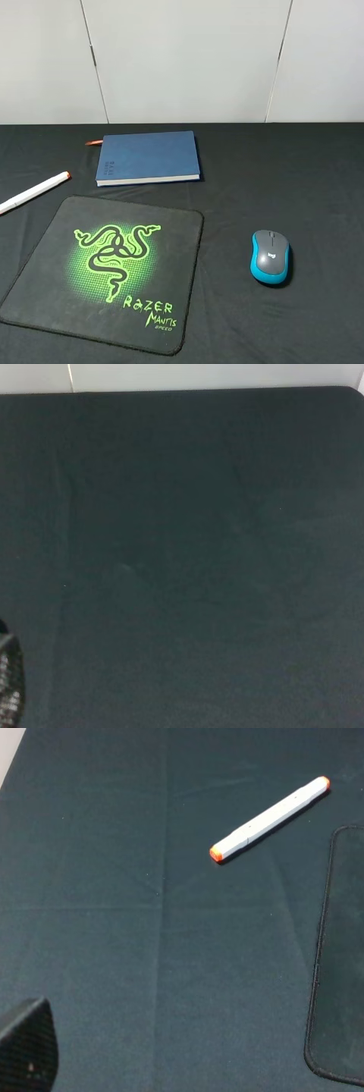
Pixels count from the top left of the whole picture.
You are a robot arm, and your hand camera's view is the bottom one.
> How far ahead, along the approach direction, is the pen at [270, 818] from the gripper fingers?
About 34.6cm.
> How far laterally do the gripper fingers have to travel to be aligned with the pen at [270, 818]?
Right 4.3cm.
